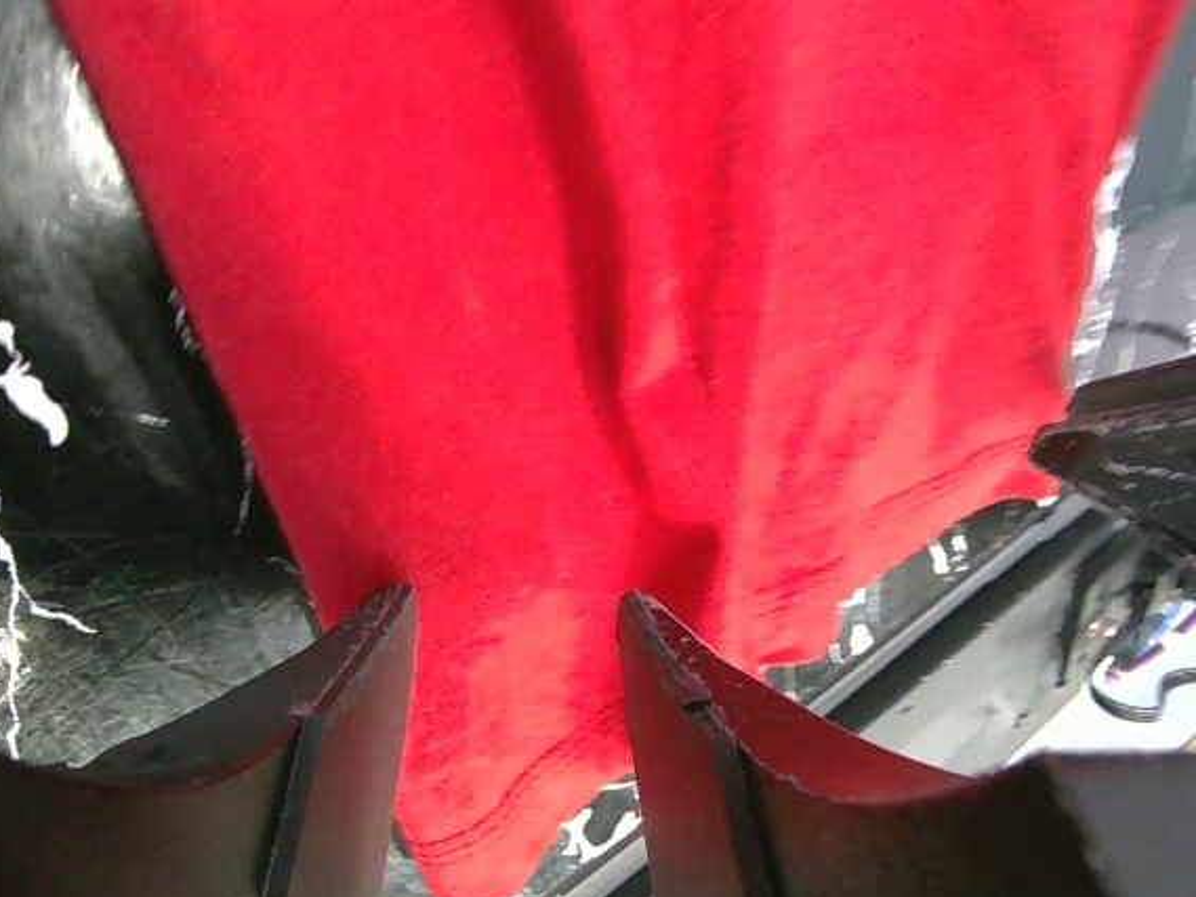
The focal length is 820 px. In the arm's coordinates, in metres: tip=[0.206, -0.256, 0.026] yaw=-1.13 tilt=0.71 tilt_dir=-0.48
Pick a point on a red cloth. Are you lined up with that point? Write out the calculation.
Red cloth: at (591, 299)
Going straight down, the gripper lands at: (475, 583)
Error right in the image ≈ 0.026 m
Error up in the image ≈ 0.052 m
Image right, in the arm's axes = (cos(yaw), sin(yaw)) = (cos(-1.13), sin(-1.13)) = (0.427, -0.904)
Image up, in the arm's axes = (-sin(yaw), cos(yaw)) = (0.904, 0.427)
Move = error right × image right + error up × image up = 0.026 × (0.427, -0.904) + 0.052 × (0.904, 0.427) = (0.058, -0.001) m
Target = tip + move = (0.206, -0.256) + (0.058, -0.001) = (0.264, -0.257) m
Distance to move = √(0.058² + (-0.001)²) = 0.058 m
Lined up (within 0.02 m)? 0.058 ≥ 0.02, so no
